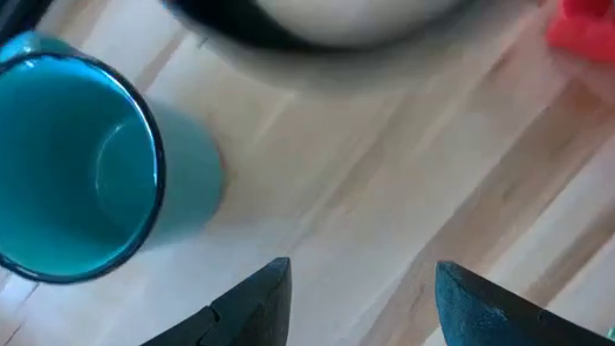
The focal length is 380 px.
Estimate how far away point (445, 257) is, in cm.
26.0
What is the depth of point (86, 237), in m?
0.234
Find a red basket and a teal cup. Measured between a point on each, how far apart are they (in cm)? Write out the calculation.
Red basket: at (587, 31), depth ~ 19.9 cm
Teal cup: at (90, 170), depth ~ 25.9 cm
Difference in the image plane ~ 30.9 cm
Depth difference = 25.9 - 19.9 = 6.0 cm
Total distance = sqrt(difference in the image plane**2 + depth difference**2) = sqrt(30.9**2 + 6.0**2) = 31.5 cm
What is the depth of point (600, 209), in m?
0.248
